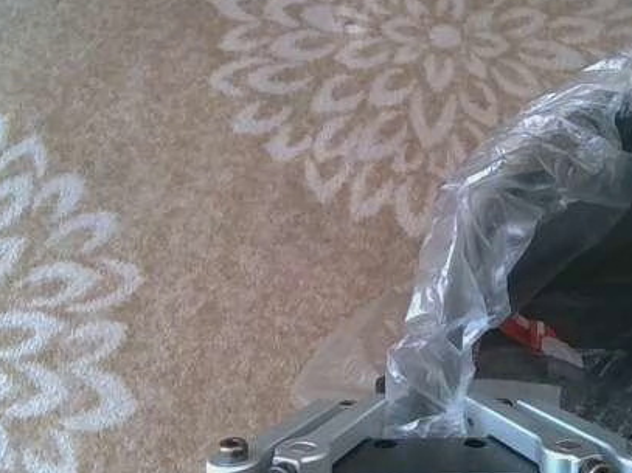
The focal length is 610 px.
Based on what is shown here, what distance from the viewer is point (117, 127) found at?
0.561 meters

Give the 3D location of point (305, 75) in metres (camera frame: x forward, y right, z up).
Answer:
(0.583, -0.009, 0.152)

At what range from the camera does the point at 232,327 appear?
48.4 cm

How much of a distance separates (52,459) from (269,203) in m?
0.249

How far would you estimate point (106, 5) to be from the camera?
0.619 meters

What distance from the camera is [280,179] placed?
0.537 meters

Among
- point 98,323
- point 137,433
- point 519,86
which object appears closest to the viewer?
point 137,433

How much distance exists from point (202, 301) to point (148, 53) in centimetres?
25.4

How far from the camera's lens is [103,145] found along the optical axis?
1.815 ft

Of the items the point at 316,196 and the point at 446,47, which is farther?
the point at 446,47

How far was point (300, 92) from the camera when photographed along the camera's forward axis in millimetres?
574

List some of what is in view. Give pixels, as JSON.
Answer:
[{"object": "clear plastic liner", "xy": [506, 239]}]

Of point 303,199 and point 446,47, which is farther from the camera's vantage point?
point 446,47

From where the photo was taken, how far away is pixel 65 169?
0.544 m

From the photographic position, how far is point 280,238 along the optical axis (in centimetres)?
51.4

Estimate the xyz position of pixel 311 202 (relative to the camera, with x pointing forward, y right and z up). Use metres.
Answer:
(0.527, -0.003, 0.029)

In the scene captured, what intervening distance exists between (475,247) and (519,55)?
509mm

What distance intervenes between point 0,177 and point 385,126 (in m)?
0.331
